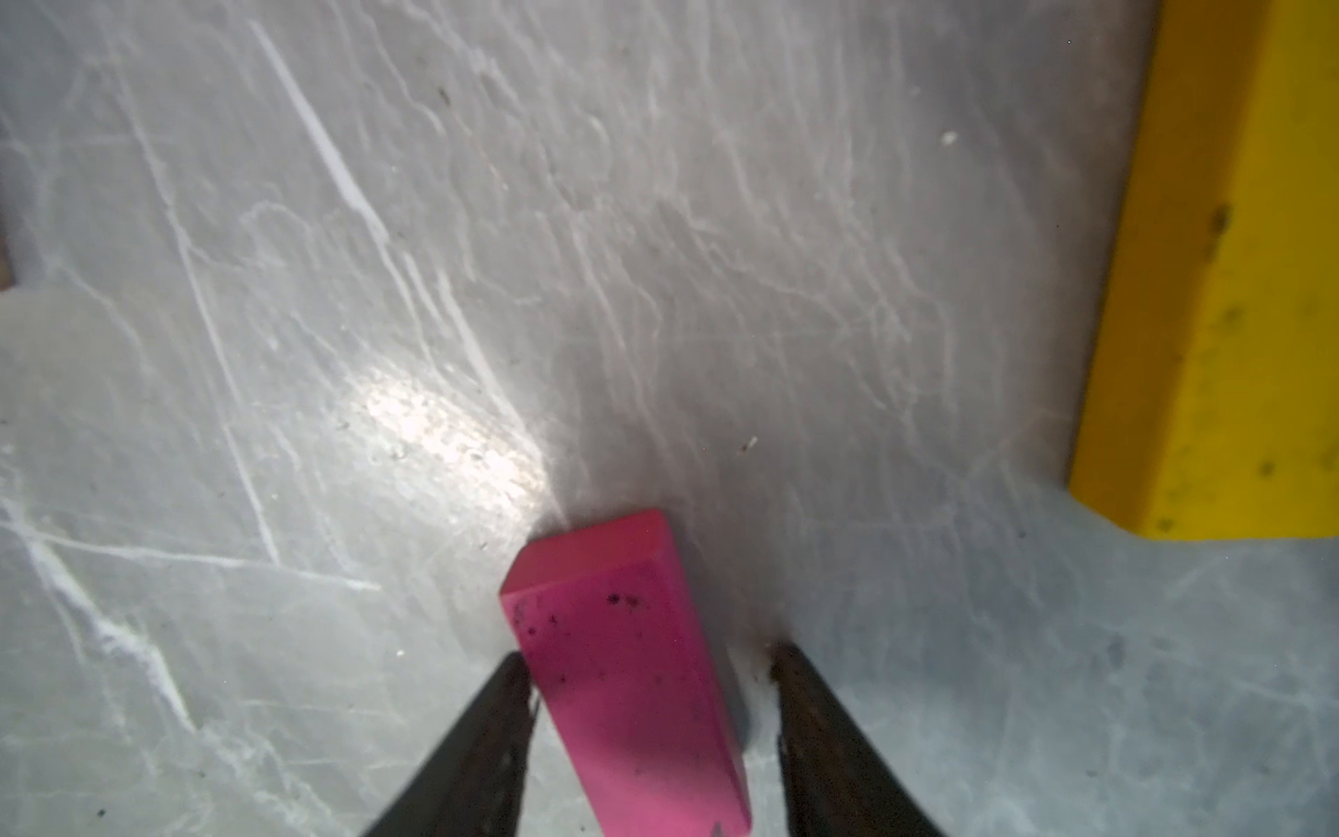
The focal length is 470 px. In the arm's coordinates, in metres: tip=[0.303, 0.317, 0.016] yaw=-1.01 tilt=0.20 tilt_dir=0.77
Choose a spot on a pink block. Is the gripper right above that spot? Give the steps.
Pink block: at (637, 725)
Spot straight below the gripper: (658, 676)
Gap right in the image ≈ -0.003 m
Gap up in the image ≈ 0.002 m
Image right, in the arm's axes = (cos(yaw), sin(yaw)) = (cos(-1.01), sin(-1.01)) = (0.532, -0.847)
Image up, in the arm's axes = (-sin(yaw), cos(yaw)) = (0.847, 0.532)
Move = gap right * image right + gap up * image up = -0.003 * (0.532, -0.847) + 0.002 * (0.847, 0.532) = (0.000, 0.004) m
Goal = tip + move = (0.303, 0.317) + (0.000, 0.004) = (0.303, 0.321) m
Length of the move = sqrt(0.000^2 + 0.004^2) = 0.004 m
Lined up (within 0.02 m)? 0.004 < 0.02, so yes
